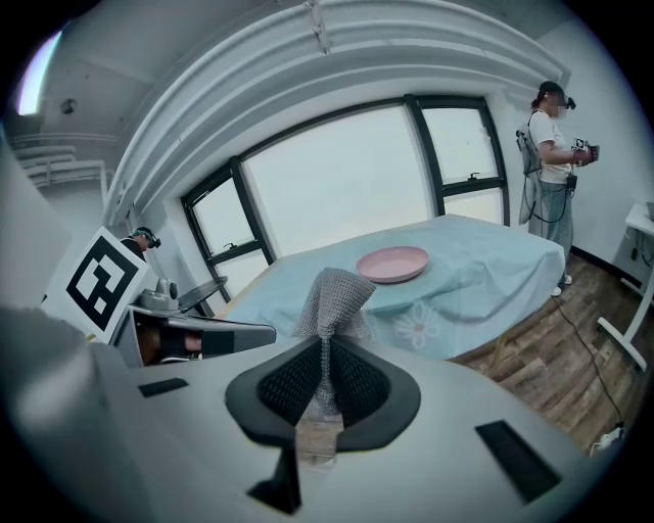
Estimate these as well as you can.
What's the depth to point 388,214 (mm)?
Around 1290 millimetres
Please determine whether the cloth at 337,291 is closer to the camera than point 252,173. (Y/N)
Y
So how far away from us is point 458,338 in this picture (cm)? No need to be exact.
Around 37 centimetres
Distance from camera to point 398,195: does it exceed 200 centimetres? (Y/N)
N
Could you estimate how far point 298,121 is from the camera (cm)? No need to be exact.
Around 104 centimetres
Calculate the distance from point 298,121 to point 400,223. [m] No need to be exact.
Around 1.27 metres
